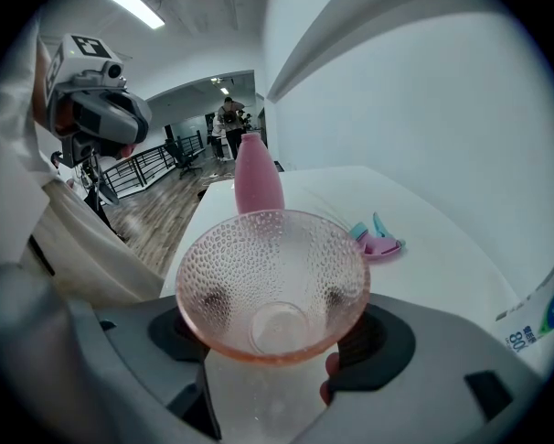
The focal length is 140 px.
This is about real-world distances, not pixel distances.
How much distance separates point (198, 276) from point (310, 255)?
8.1cm

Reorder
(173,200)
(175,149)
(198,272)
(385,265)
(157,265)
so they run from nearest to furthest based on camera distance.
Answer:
(198,272)
(385,265)
(157,265)
(173,200)
(175,149)

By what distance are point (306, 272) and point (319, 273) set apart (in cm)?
1.0

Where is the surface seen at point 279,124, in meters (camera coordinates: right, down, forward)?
(0.048, -1.892, 2.373)

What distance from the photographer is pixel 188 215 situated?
178.0 centimetres

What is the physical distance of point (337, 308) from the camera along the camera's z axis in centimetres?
7.9

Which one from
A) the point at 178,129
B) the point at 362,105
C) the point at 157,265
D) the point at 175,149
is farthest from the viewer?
the point at 178,129

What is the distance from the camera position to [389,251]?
0.17m

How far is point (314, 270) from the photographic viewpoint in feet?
0.33

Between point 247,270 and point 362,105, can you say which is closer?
point 247,270

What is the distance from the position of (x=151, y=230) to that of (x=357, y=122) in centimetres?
248.4

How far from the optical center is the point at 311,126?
3.488 ft

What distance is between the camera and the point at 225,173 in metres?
3.09

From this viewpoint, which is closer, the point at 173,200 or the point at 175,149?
the point at 173,200

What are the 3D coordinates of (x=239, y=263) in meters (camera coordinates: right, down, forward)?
(-0.029, 0.032, 0.103)

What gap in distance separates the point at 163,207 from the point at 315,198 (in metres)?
2.76

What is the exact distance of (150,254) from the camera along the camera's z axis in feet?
4.01

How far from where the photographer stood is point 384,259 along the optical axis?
0.17 meters

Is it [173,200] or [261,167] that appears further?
[173,200]

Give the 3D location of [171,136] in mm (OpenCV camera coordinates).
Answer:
(-3979, -3205, 3950)

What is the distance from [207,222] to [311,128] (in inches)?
49.08

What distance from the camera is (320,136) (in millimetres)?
951
